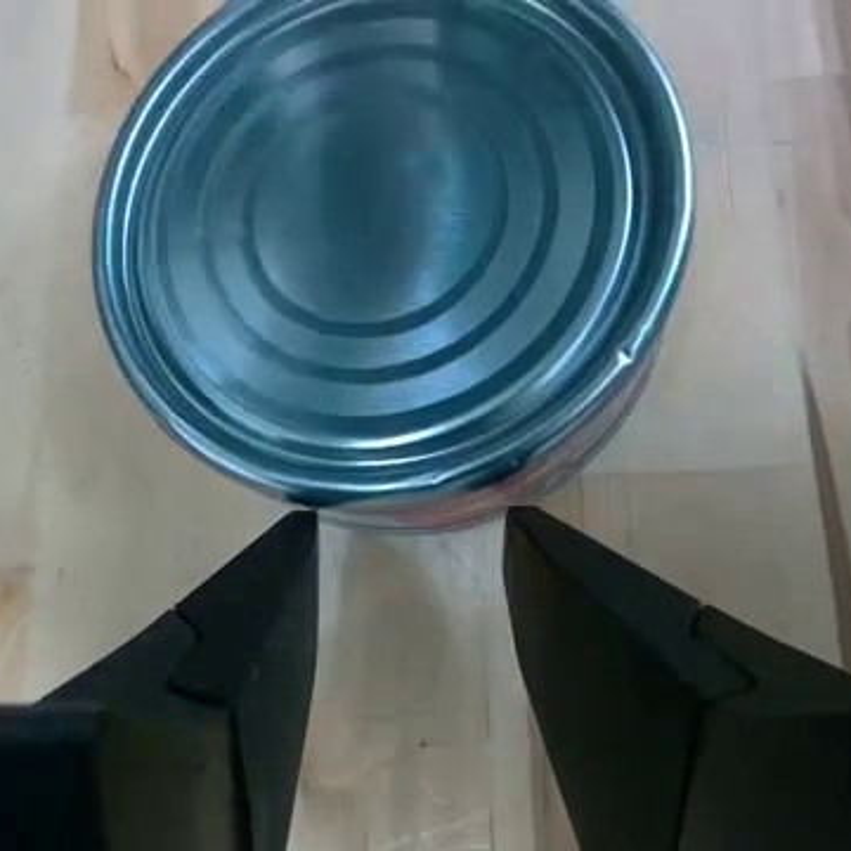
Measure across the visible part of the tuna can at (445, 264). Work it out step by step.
True size ≈ 7.5 cm
Opposite edges: (95, 264), (681, 264)
Size in the image = 681 - 95 = 586 px
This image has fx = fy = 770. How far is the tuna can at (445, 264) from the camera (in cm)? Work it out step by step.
Distance from the camera = focal length * true size / size in the image = 770 * 7.5 / 586 = 9.9 cm
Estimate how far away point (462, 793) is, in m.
0.114
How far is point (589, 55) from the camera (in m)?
0.096
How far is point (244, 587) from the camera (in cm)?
8.0
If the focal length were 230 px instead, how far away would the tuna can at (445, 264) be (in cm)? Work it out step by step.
Distance from the camera = focal length * true size / size in the image = 230 * 7.5 / 586 = 2.9 cm
